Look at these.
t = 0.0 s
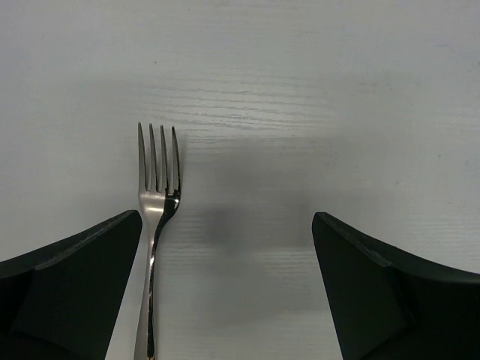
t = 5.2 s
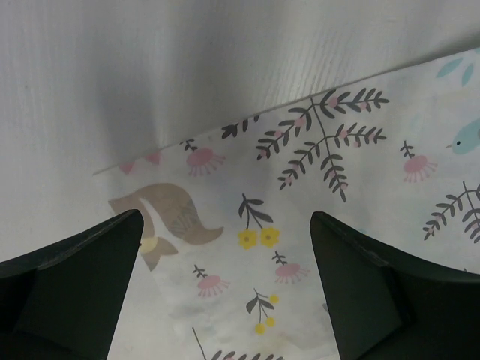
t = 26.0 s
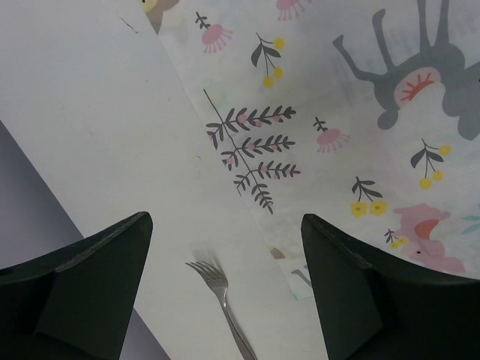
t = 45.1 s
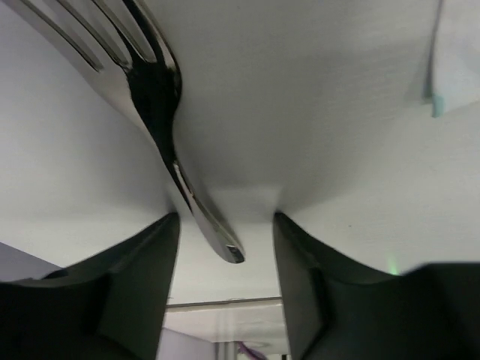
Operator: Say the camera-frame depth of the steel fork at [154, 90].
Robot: 82mm
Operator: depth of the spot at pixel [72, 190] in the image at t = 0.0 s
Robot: 186mm
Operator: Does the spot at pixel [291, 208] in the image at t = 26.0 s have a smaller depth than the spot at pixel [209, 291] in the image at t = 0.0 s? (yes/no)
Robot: no
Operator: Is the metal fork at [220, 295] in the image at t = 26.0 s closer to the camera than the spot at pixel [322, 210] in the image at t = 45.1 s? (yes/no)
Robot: no
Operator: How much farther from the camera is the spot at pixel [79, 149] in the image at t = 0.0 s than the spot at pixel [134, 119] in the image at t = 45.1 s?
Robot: 91mm
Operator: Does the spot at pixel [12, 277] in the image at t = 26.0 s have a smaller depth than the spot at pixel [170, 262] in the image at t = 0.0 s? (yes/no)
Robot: yes
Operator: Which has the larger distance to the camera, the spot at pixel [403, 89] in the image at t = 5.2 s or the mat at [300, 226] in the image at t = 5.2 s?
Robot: the mat at [300, 226] in the image at t = 5.2 s
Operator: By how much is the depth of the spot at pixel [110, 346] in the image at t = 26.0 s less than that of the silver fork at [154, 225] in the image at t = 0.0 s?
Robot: 84mm
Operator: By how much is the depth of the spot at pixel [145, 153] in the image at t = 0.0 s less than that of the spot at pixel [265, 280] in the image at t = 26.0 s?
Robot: 116mm
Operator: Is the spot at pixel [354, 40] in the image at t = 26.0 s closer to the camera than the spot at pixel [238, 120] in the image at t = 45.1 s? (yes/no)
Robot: no
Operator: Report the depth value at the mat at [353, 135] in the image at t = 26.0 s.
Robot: 212mm
